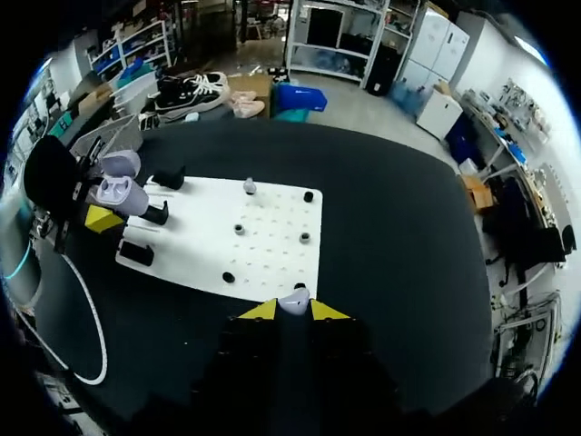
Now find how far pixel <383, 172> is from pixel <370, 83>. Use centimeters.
~287.2 centimeters

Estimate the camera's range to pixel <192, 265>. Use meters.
~0.207 meters

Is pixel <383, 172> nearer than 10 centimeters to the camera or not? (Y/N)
N

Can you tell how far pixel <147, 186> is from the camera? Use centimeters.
~25.2 centimeters

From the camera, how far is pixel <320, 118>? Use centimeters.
~165.2 centimeters

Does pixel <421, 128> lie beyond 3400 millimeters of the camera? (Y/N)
N

